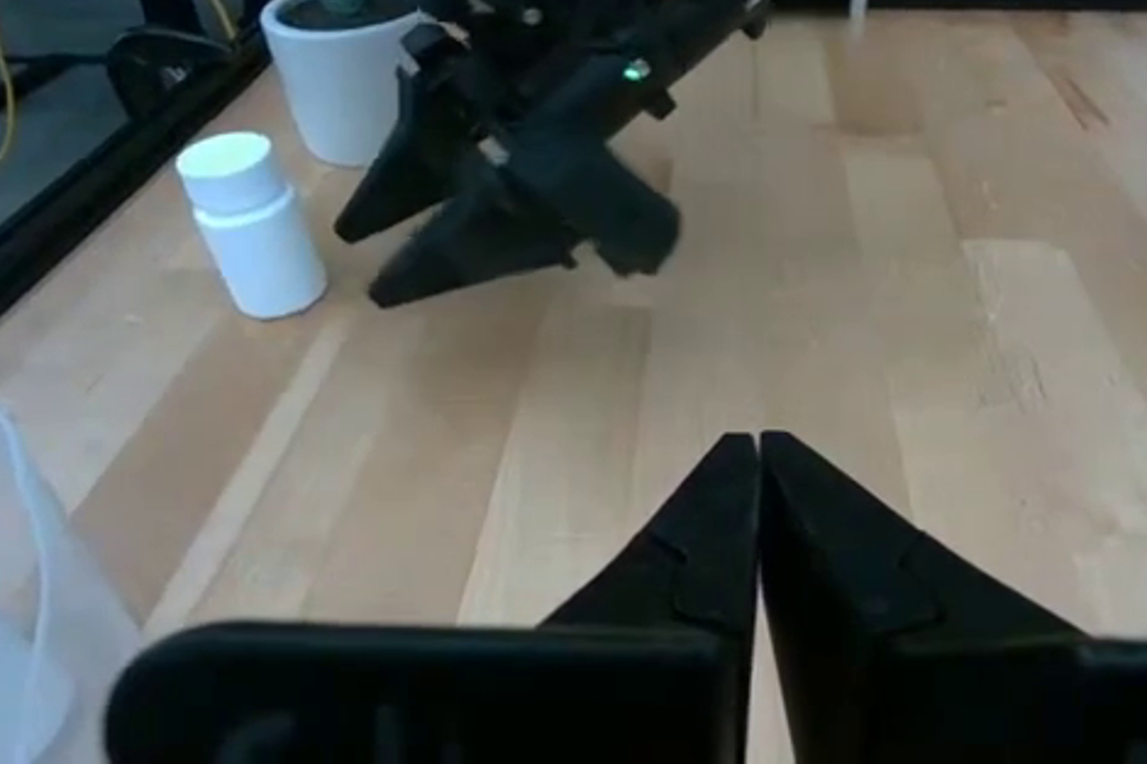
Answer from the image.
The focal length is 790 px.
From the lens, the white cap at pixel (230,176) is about 29.8 cm away.
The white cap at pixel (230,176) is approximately 3.4 cm in width.
